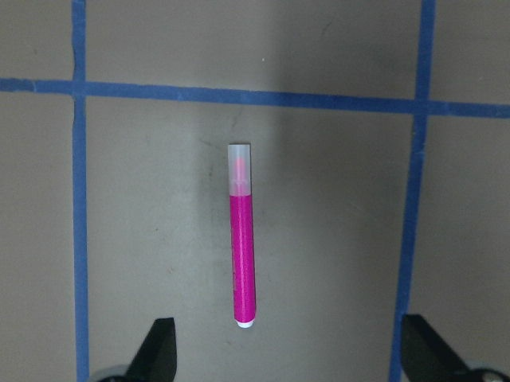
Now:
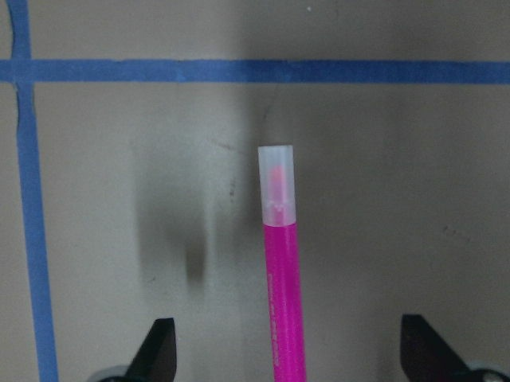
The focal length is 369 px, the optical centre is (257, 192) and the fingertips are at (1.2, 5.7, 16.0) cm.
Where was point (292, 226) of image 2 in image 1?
[247, 197]
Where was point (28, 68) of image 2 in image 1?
[83, 86]
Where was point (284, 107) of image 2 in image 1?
[246, 119]
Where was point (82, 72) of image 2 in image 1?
[118, 91]
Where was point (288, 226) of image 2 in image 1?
[244, 196]
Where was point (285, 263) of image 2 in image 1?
[242, 220]
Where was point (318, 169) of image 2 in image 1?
[265, 161]
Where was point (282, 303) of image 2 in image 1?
[239, 243]
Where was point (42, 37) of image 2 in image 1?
[93, 67]
